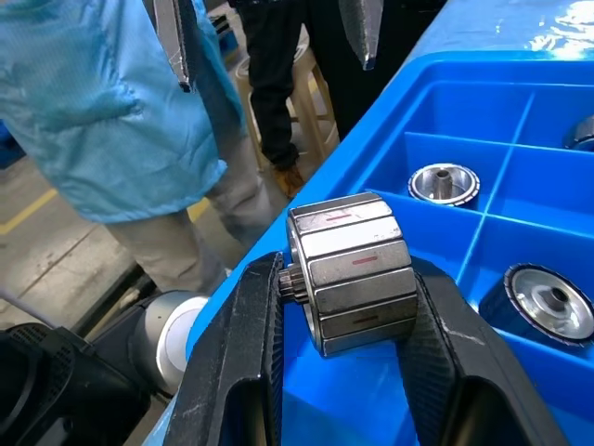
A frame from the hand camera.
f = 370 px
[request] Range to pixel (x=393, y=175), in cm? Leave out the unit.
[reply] 19.6
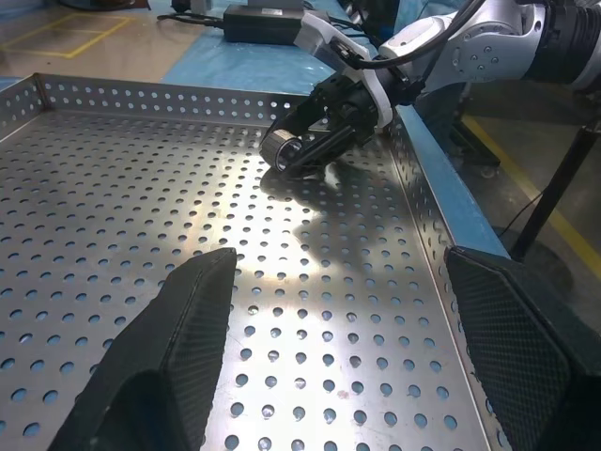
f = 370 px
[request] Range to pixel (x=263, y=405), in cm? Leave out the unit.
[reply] 17.3
